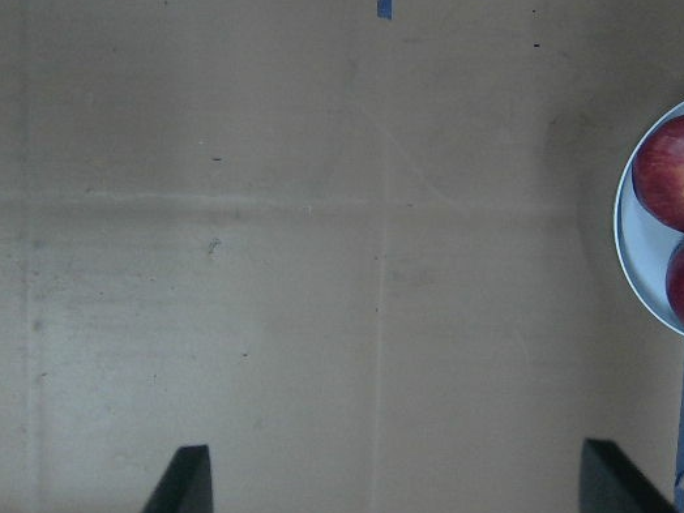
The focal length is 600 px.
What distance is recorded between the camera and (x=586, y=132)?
1.392 ft

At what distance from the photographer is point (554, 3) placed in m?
0.41

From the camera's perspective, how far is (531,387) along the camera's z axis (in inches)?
17.51

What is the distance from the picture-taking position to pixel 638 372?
444mm

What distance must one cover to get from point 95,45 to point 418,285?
0.28 meters

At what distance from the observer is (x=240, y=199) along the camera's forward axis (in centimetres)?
42.8

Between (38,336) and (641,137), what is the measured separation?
455 millimetres

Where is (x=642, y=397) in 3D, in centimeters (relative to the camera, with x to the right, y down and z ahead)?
(22.3, 10.5, 44.7)

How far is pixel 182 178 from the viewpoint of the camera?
0.43 metres

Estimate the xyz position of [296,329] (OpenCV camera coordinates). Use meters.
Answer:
(-0.033, 0.053, 0.439)

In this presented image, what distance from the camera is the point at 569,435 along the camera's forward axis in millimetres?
449

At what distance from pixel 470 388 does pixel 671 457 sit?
0.16m

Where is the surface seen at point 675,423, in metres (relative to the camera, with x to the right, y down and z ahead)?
(0.249, 0.125, 0.449)

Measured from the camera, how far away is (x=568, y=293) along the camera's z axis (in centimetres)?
43.7

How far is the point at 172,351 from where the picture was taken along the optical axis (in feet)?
1.45

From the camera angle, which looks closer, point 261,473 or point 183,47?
point 183,47

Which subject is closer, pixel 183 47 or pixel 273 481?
pixel 183 47

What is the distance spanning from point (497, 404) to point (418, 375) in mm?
63

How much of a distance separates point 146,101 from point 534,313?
31.5 cm

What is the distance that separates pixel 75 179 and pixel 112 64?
0.09 metres
